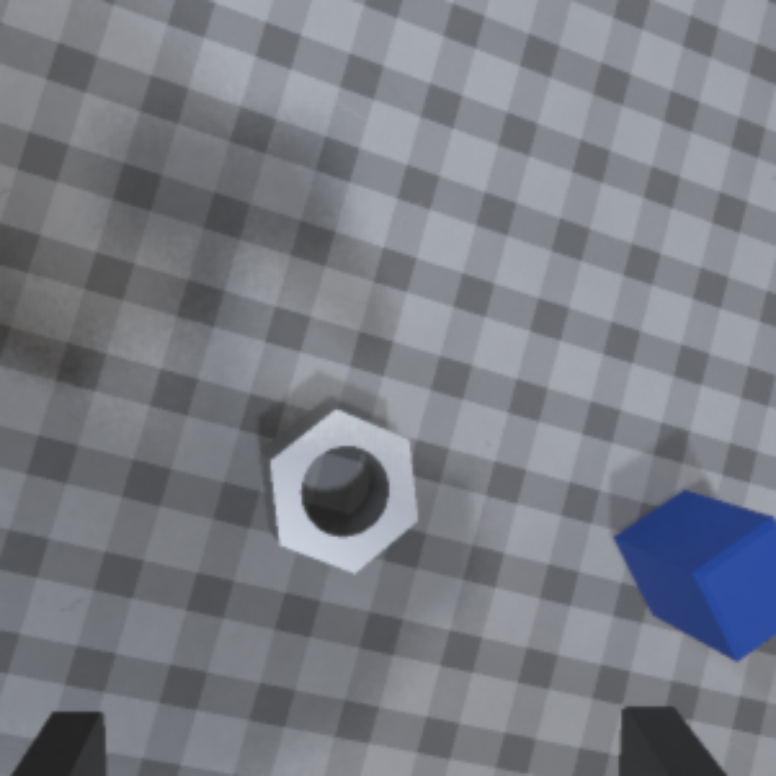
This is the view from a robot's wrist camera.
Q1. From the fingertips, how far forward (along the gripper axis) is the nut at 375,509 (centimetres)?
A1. approx. 9.8 centimetres

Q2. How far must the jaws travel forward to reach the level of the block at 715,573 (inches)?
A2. approx. 3.4 inches

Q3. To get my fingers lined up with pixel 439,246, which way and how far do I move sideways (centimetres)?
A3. right: 2.3 centimetres

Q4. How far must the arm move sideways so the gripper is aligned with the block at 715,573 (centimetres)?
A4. right: 8.1 centimetres

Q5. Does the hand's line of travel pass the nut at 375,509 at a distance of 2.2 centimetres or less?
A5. yes

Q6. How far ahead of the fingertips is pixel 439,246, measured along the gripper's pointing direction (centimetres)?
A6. approx. 12.3 centimetres

